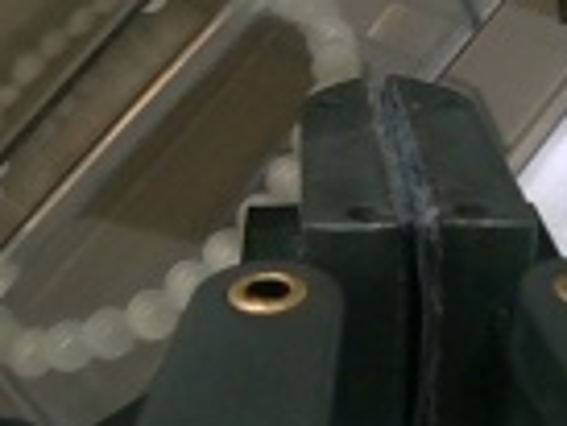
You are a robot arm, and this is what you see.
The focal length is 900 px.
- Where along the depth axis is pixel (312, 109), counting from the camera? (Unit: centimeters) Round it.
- About 10 centimetres.
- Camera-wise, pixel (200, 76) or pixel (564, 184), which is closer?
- Pixel (200, 76).
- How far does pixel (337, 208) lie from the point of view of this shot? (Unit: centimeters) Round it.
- About 9 centimetres.
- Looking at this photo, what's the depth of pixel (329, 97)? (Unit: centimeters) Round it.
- About 11 centimetres.
